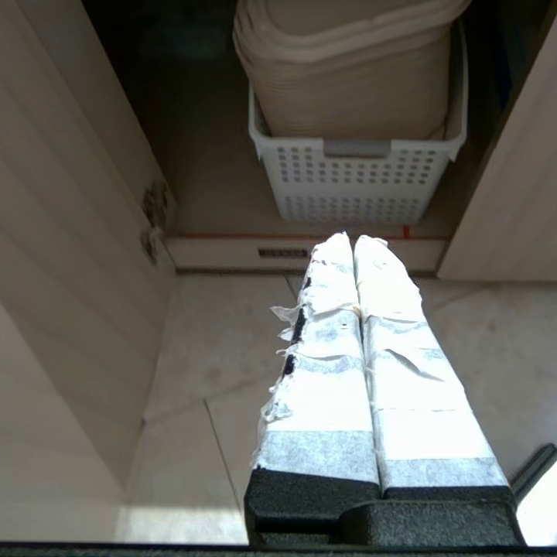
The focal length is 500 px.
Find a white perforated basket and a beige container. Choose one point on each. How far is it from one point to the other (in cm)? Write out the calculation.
White perforated basket: at (345, 180), depth ≈ 65.6 cm
Beige container: at (345, 60), depth ≈ 51.1 cm
Gap in the image plane ≈ 9.4 cm
Depth gap = 65.6 - 51.1 = 14.5 cm
Straight-line distance = sqrt(gap in the image plane^2 + depth gap^2) = sqrt(9.4^2 + 14.5^2) = 17.3 cm
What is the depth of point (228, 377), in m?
0.746
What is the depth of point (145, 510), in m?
0.675
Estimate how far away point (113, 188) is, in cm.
54.4
